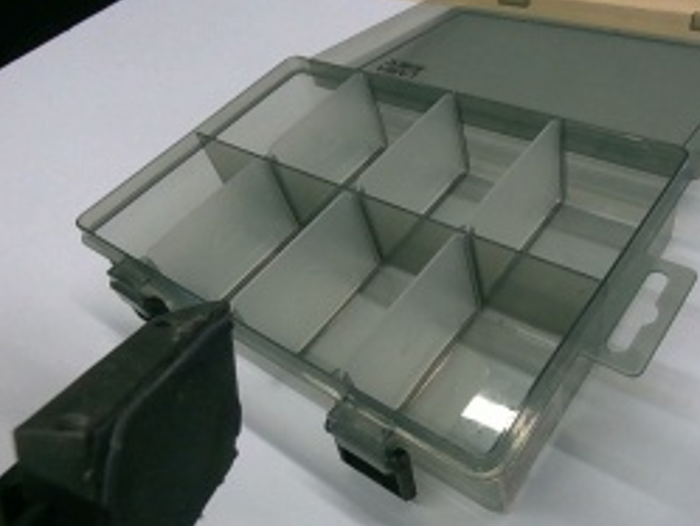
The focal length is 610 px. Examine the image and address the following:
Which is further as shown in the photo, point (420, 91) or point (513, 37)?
point (513, 37)

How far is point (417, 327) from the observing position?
195 mm

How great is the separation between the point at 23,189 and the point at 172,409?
0.342 meters

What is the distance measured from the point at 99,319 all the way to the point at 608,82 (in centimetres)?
25.6

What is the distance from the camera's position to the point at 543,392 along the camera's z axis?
0.498ft

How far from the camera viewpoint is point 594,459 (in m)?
0.173

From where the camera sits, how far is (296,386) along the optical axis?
0.707 feet

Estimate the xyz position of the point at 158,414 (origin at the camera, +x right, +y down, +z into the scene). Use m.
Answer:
(-0.021, 0.017, 0.071)

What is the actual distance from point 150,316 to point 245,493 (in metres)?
0.080

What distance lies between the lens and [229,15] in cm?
46.7

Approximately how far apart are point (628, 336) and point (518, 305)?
0.046 meters

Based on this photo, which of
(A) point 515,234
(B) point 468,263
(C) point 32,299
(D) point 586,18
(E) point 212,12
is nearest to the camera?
(B) point 468,263

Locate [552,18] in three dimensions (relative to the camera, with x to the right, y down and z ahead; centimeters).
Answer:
(11.5, -13.8, 33.8)

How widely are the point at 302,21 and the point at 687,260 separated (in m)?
0.315

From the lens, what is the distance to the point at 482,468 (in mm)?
144

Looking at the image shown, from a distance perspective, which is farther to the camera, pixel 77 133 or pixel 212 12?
pixel 212 12

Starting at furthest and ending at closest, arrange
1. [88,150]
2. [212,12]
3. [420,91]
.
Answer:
[212,12]
[88,150]
[420,91]

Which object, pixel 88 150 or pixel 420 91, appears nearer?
pixel 420 91

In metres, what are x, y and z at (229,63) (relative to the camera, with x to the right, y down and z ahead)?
(-0.075, -0.128, 0.415)

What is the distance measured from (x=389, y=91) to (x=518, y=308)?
12.4 cm

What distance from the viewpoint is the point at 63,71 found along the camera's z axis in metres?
0.471

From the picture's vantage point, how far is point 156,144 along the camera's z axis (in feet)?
1.210

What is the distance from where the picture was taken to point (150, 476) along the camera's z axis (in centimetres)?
6.9
